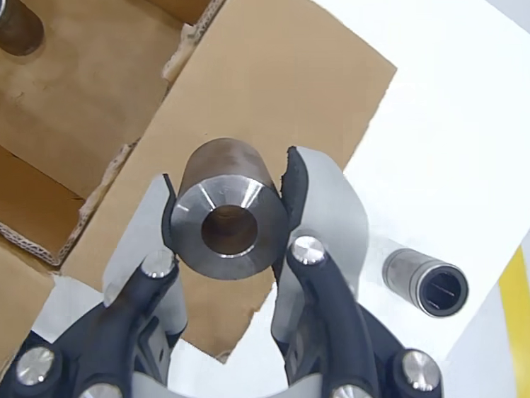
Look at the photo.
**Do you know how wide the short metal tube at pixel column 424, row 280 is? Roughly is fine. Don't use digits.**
Two inches.

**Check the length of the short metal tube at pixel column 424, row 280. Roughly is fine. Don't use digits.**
Three inches.

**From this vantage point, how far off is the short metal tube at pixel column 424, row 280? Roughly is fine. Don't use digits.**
Twelve inches.

